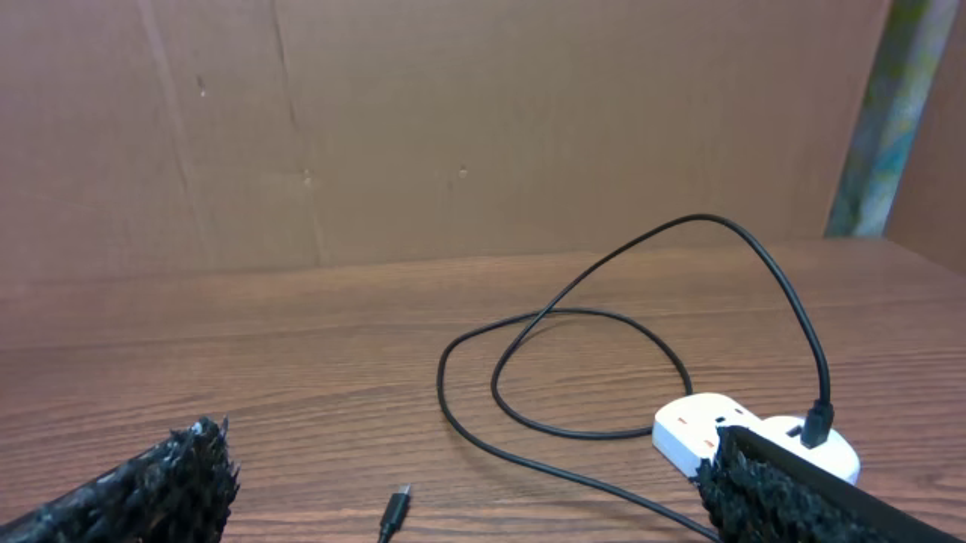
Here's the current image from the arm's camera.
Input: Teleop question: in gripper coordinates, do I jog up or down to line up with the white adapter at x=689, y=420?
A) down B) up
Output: A)
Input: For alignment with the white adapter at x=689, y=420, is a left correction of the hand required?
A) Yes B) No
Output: B)
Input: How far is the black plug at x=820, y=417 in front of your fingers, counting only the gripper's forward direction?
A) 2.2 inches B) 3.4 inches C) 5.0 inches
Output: C)
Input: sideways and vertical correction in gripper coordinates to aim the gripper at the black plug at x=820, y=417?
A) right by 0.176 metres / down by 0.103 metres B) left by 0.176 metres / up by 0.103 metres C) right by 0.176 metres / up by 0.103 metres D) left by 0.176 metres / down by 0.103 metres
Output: A)
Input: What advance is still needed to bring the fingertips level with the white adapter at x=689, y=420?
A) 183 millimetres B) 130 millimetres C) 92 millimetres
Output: A)
